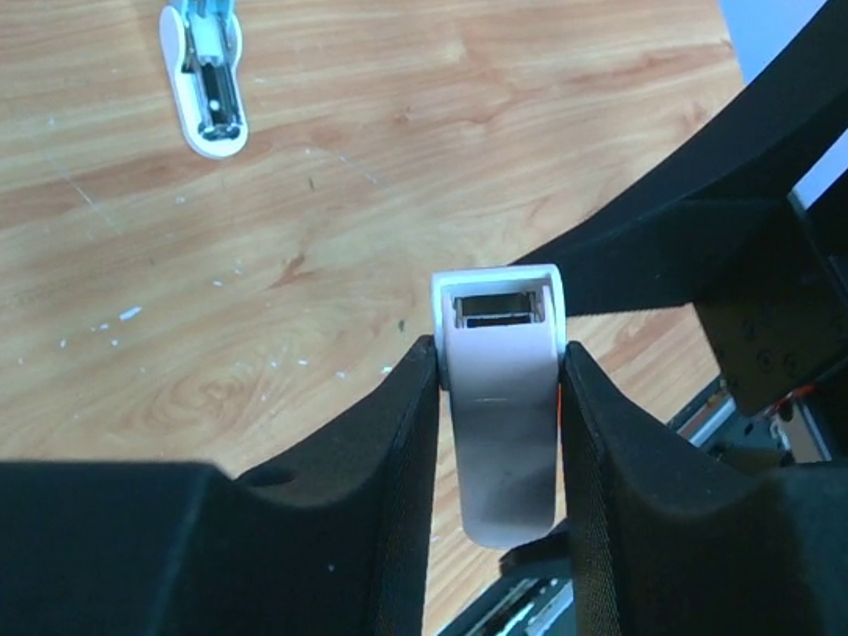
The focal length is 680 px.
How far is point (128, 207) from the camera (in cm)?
28.6
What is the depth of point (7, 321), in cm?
25.3
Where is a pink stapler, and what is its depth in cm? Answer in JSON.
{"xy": [505, 418], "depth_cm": 13.7}
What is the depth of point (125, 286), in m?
0.281
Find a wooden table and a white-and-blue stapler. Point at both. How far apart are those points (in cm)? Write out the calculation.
Wooden table: pixel (456, 74), depth ≈ 41.8 cm
White-and-blue stapler: pixel (205, 27), depth ≈ 29.7 cm
Difference across the image ≈ 10.4 cm
Depth difference = 41.8 - 29.7 = 12.1 cm
Total distance = sqrt(difference across the image^2 + depth difference^2) = sqrt(10.4^2 + 12.1^2) = 16.0 cm
